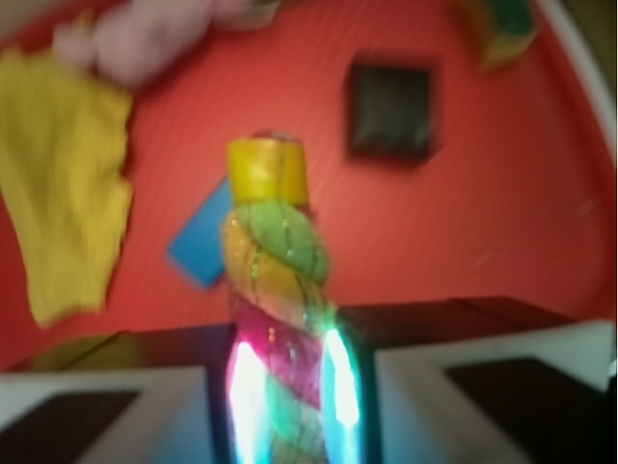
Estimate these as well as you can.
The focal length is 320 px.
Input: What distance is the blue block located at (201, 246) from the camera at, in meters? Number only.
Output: 0.162
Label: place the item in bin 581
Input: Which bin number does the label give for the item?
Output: The label gives bin 581.
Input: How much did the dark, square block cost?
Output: The photo can't show what the block cost.
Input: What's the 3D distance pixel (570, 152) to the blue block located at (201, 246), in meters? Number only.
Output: 0.210
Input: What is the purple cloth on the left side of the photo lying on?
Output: The cloth is yellow, and it's on a red surface.
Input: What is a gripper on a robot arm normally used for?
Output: Grasping and moving objects.
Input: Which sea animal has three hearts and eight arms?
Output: An octopus.
